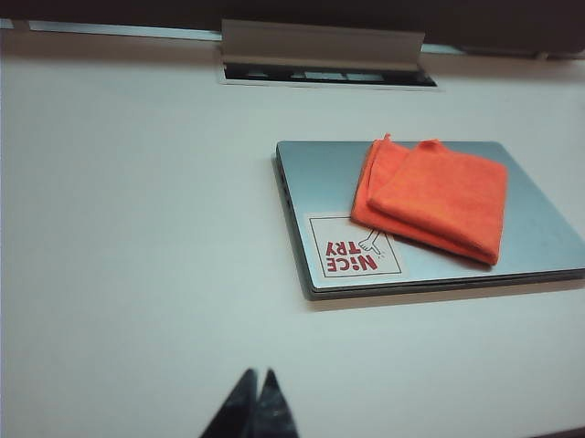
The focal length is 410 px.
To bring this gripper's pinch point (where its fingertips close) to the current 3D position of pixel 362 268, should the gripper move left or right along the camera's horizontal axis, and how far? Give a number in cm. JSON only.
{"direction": "right", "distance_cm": 6.8}

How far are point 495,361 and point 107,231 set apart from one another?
37.9cm

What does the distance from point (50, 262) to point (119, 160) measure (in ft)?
0.511

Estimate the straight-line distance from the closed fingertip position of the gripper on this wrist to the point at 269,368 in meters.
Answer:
0.250

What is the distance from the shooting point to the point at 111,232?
0.407 meters

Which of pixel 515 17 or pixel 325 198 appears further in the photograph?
pixel 515 17

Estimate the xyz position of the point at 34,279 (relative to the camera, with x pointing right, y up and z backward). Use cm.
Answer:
(-22.8, -5.1, -35.8)

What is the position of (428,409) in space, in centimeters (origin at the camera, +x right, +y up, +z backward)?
(10.0, -14.8, -32.6)

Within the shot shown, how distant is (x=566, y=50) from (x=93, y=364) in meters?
1.042

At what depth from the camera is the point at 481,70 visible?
82.0 centimetres

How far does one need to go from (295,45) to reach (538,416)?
64.1 cm

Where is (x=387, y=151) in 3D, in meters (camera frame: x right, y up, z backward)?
(0.106, 0.085, -0.507)

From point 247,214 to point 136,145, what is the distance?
0.175 metres

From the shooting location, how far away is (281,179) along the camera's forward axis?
1.644 feet

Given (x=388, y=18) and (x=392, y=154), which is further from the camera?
(x=388, y=18)

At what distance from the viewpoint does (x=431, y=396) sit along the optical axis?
334mm

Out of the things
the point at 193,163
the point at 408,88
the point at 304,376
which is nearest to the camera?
the point at 304,376

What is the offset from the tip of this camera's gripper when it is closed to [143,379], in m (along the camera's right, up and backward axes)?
(-0.107, -0.081, -0.217)

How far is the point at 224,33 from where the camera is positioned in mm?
693

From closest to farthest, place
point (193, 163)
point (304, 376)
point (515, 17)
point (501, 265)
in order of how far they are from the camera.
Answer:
point (304, 376) → point (501, 265) → point (193, 163) → point (515, 17)

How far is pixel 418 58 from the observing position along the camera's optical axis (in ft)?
2.607

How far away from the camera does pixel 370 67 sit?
765 mm

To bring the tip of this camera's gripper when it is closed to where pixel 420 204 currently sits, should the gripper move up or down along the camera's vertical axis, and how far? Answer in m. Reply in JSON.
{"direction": "up", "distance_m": 0.054}

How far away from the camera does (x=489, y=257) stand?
41.1cm

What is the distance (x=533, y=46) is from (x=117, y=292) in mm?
927

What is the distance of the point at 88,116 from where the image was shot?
1.754 feet

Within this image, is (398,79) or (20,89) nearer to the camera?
(20,89)
